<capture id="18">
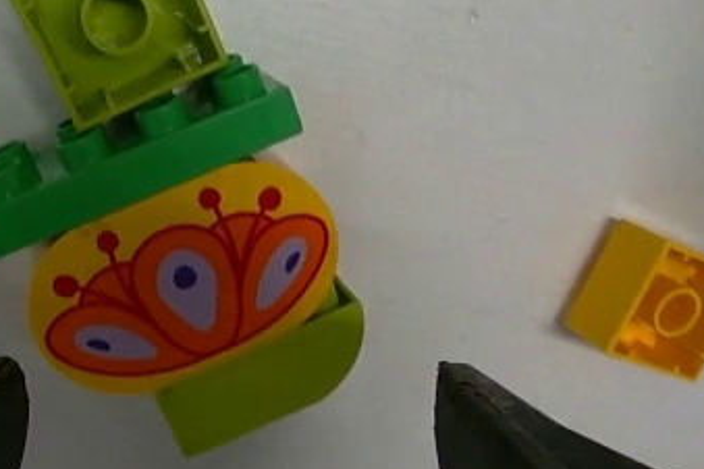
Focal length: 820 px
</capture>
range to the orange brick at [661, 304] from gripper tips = 11.9cm
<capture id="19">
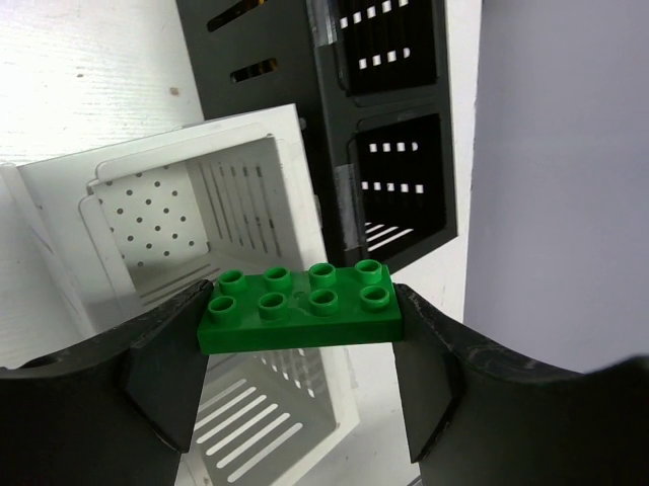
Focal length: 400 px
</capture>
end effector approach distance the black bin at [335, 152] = 7.8cm
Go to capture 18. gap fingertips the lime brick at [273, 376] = 2.5cm
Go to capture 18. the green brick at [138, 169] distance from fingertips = 4.2cm
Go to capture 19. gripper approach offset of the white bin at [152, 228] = 8.4cm
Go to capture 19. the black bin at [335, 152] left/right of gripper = Right
